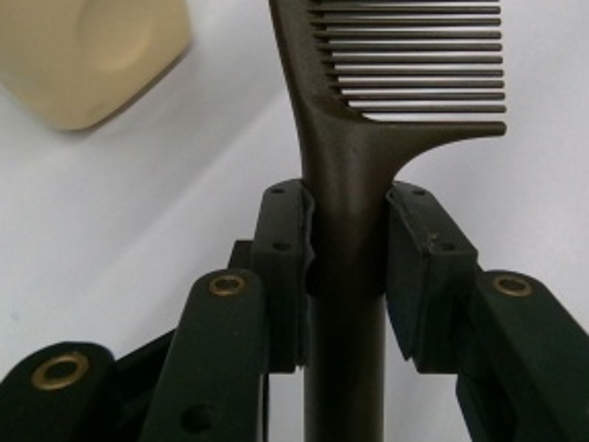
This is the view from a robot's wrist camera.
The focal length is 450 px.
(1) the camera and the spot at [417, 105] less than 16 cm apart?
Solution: yep
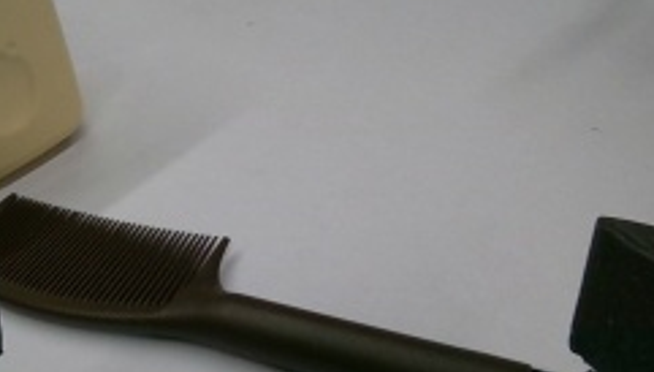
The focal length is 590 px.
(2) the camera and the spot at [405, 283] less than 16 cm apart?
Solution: nope
